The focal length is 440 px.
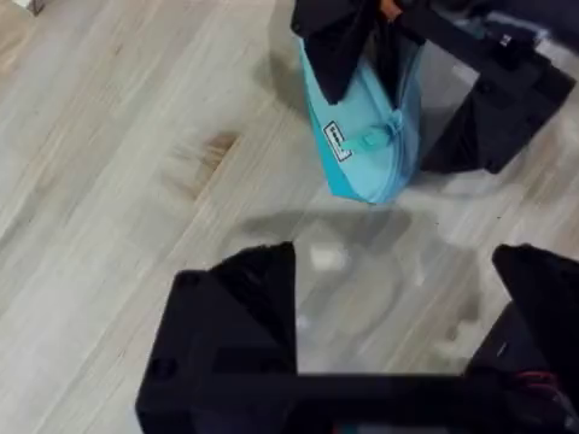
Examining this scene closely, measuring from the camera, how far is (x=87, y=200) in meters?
0.42

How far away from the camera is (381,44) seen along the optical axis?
0.32 meters

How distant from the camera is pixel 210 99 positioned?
418 mm

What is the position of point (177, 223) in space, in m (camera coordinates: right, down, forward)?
(-0.104, 0.006, 0.413)

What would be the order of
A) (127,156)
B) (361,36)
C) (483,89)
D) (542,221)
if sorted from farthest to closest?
(127,156) > (542,221) > (361,36) > (483,89)

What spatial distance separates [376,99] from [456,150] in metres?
0.08

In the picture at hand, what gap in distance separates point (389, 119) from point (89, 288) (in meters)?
0.31

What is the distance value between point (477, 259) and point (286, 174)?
18.9 cm

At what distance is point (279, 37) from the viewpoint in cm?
41.7

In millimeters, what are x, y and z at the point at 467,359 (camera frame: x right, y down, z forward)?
(158, 127, 387)

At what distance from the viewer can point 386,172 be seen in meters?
0.34

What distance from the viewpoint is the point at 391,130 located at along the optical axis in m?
0.32

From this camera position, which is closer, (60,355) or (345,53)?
(345,53)

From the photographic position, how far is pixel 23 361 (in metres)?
0.42

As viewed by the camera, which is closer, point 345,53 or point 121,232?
point 345,53

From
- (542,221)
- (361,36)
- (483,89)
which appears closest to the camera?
(483,89)

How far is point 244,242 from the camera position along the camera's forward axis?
1.337 ft

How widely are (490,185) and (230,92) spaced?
25.4cm

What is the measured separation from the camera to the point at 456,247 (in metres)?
0.39

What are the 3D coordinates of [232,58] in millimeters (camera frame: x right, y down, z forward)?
(-54, -150, 419)

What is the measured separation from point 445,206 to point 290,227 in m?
0.14

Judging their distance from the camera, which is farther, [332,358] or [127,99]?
[127,99]

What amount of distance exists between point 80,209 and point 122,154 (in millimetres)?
65
